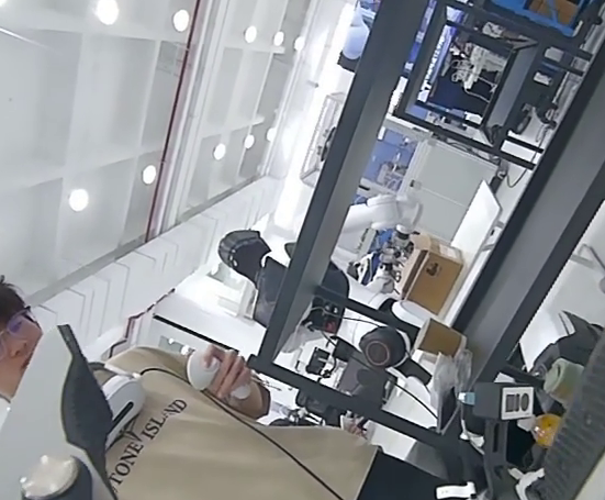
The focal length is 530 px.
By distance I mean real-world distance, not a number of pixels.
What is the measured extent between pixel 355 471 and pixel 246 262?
87.5 centimetres

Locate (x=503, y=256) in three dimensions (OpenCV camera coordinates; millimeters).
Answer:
(346, 18, 898)

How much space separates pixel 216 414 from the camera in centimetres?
99.3

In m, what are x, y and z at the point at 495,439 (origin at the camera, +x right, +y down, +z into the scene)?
(0.179, 0.181, 0.480)

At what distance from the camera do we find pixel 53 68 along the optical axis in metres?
4.285

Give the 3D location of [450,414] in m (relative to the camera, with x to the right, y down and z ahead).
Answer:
(0.232, 0.268, 0.824)

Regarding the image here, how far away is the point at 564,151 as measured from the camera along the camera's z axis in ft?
2.633

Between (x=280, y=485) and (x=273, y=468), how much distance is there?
0.031m

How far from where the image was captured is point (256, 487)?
2.933ft

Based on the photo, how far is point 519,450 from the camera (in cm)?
47.5

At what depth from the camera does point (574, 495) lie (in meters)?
0.074

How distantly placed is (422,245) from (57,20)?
139.56 inches

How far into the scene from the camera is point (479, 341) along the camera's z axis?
82.7cm

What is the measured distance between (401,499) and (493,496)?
530 mm

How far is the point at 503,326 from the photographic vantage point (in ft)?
2.376

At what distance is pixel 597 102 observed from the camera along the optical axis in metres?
0.734
